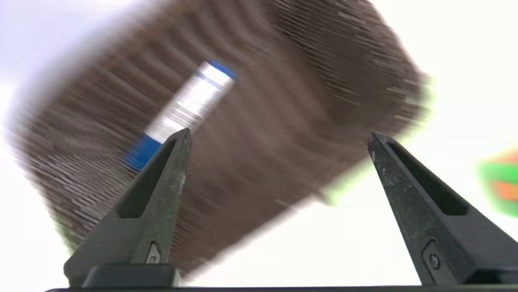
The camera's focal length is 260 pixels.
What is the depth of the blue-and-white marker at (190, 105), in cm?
28.5
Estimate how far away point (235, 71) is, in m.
0.287
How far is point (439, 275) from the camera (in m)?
0.075
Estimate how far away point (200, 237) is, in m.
0.280
